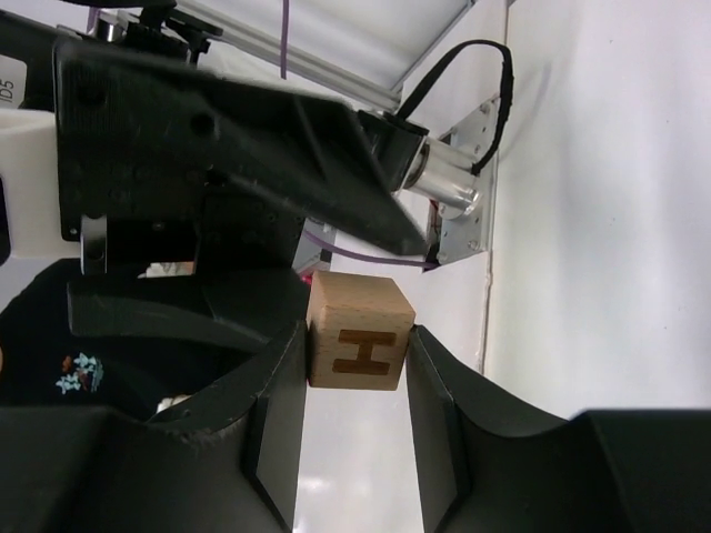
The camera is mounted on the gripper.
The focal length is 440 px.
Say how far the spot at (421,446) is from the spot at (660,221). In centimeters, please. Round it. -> 29 cm
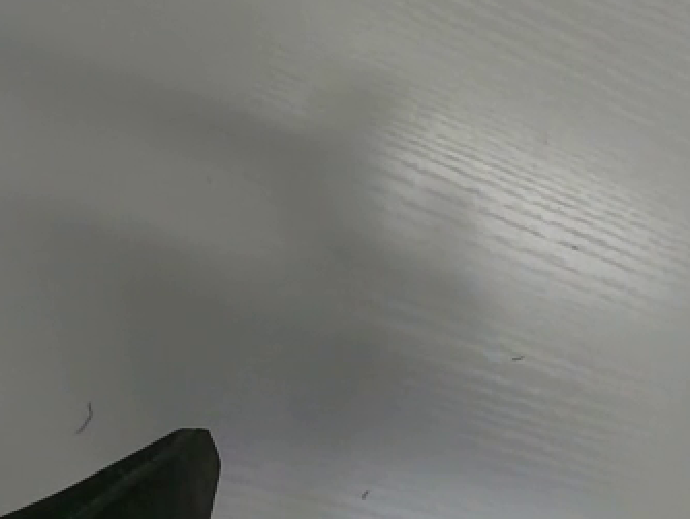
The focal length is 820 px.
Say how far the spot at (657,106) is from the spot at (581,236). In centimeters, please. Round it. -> 5 cm
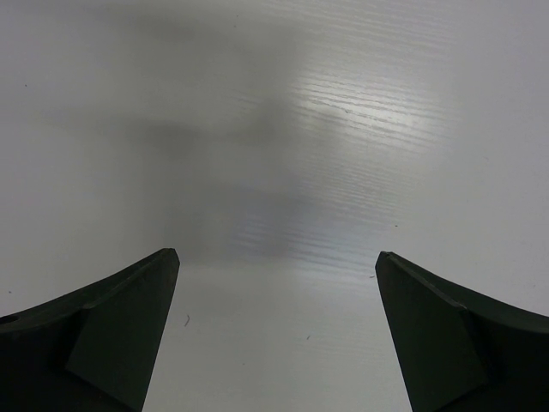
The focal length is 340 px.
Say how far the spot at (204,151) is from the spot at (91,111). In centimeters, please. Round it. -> 7 cm
